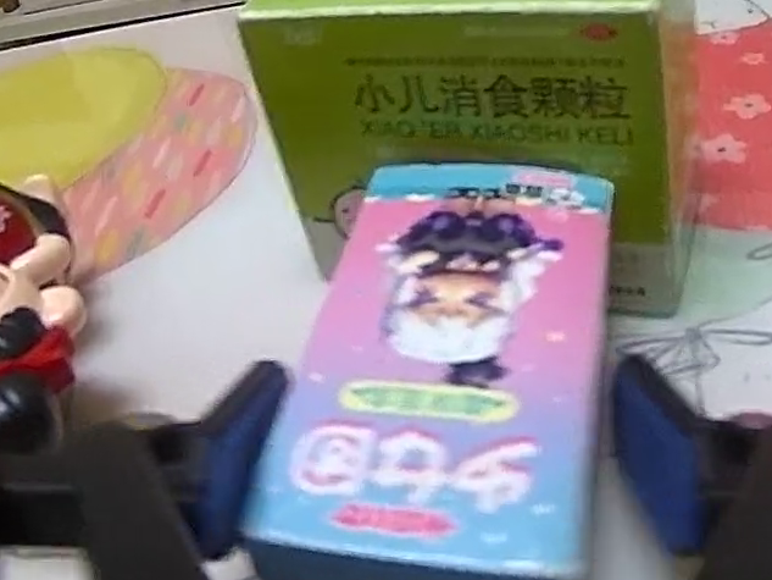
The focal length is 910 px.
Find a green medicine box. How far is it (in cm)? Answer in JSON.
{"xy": [532, 42], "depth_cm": 15.1}
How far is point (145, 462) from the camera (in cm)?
8.4
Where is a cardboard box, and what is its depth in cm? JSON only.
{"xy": [431, 454], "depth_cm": 10.2}
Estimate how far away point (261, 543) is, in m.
0.10
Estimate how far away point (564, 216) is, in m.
0.14
